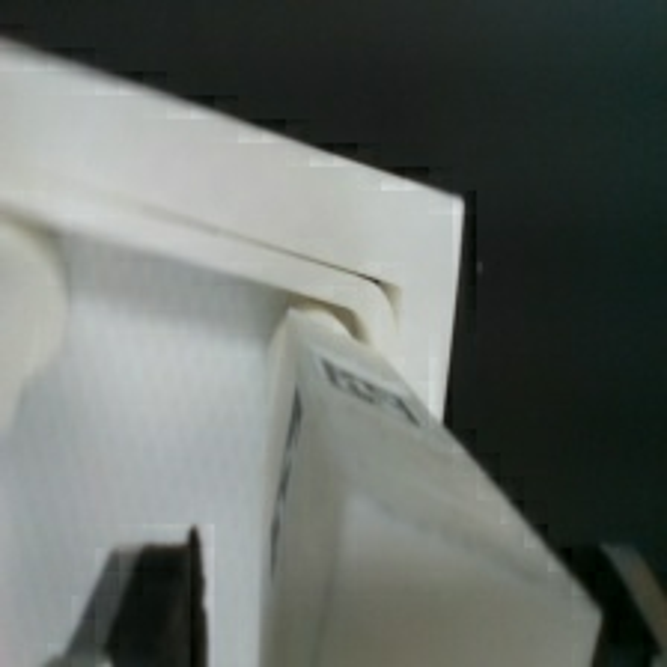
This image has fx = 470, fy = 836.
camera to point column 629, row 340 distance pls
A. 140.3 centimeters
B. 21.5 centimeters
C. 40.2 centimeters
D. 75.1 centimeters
B. 21.5 centimeters

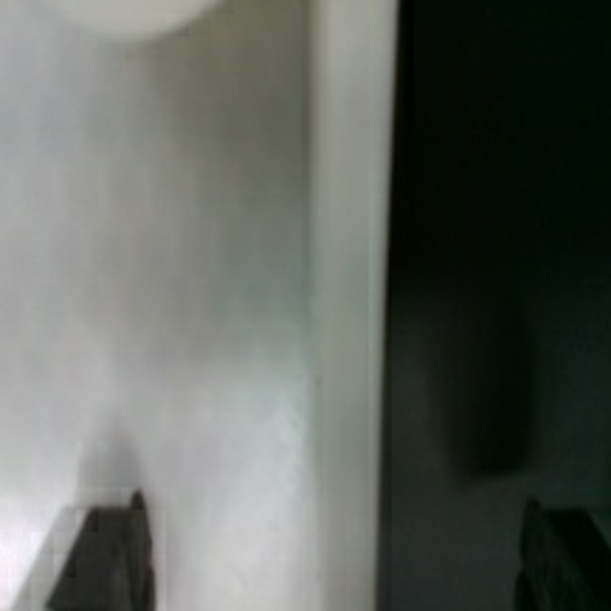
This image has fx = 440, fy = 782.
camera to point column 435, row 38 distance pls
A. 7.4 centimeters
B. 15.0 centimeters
A. 7.4 centimeters

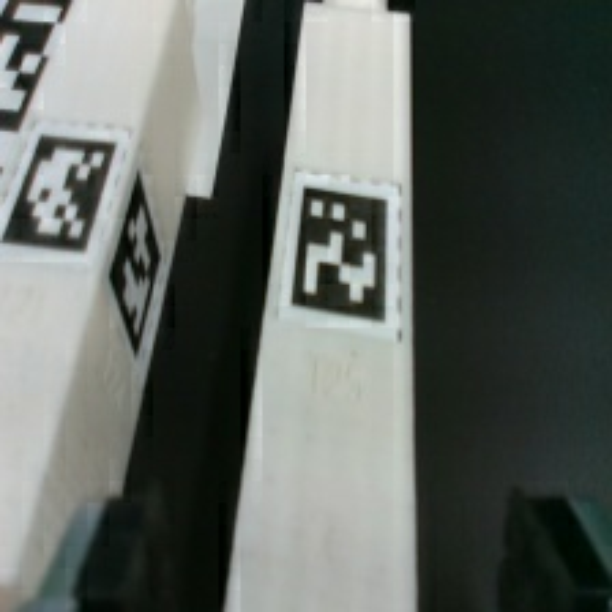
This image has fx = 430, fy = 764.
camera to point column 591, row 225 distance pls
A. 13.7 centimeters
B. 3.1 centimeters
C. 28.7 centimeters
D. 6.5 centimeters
A. 13.7 centimeters

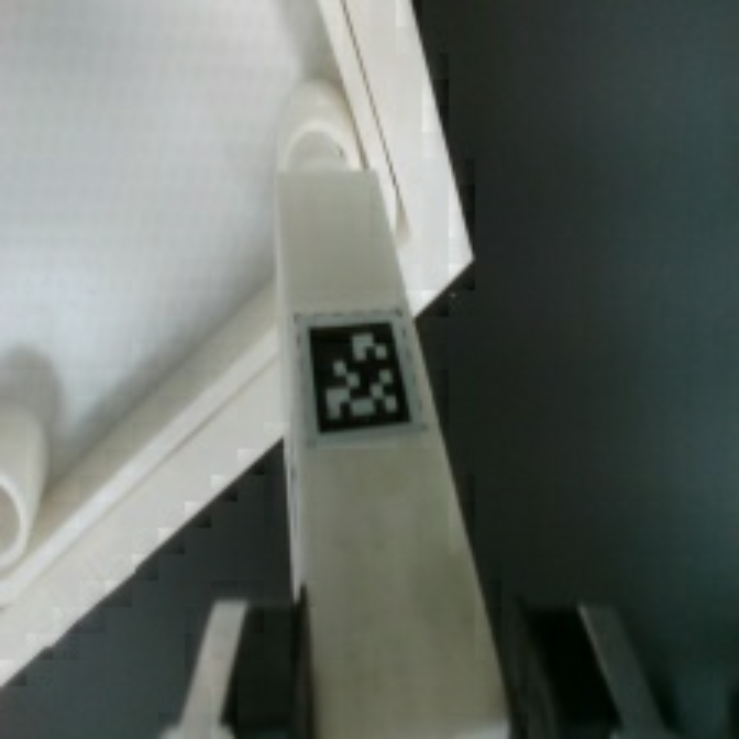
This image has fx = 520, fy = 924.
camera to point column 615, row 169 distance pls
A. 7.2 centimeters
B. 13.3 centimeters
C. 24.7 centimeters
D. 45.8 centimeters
C. 24.7 centimeters

